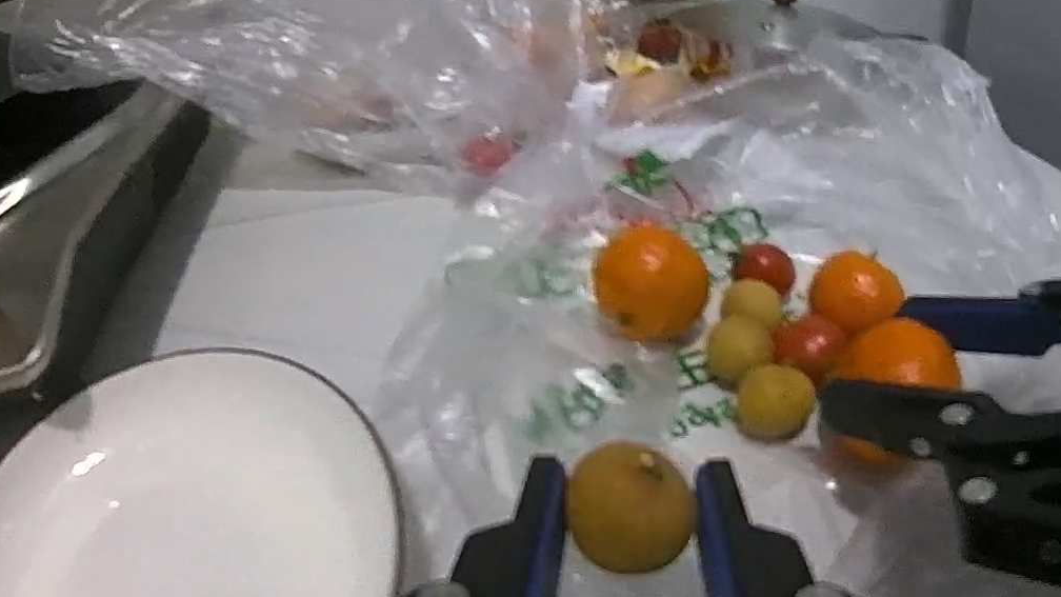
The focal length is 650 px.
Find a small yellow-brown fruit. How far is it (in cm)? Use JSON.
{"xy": [631, 505], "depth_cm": 10.9}
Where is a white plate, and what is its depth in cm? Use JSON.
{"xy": [136, 556], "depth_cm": 15.6}
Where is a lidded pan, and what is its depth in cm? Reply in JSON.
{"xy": [767, 24], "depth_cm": 41.8}
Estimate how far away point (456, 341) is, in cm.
23.7
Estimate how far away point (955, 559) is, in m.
0.169
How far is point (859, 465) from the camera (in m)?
0.202
